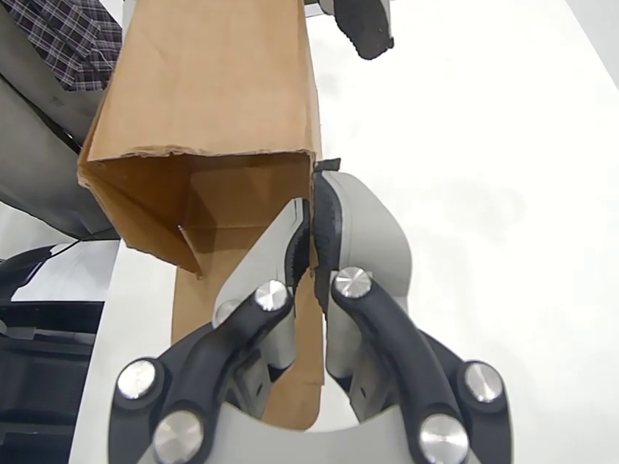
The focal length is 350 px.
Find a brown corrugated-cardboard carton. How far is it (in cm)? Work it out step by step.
Position in the image: (204, 137)
Edges: (79, 171), (319, 149)
Apparent span = sqrt((319 - 79)^2 + (171 - 149)^2) = 241 px
Actual span: about 8.0 cm
Distance = focal length * actual span / apparent span = 350 * 8.0 / 241 = 11.6 cm
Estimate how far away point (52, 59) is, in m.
0.55
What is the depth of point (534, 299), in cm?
29.9
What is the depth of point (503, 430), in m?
0.06
